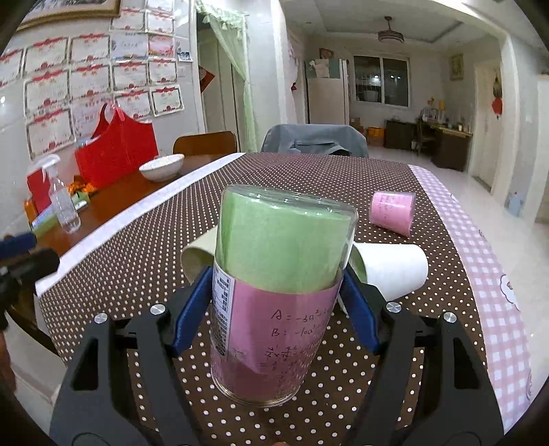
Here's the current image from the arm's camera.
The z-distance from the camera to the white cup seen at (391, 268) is 16.0 cm.
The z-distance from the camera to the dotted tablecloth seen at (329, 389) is 11.9 cm.
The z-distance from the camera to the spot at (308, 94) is 335.0 cm.
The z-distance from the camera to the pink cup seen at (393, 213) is 27.1 cm.
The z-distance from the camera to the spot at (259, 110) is 223.7 cm.
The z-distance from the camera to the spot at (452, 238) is 25.6 cm.
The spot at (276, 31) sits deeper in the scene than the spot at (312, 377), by 159.7 cm.
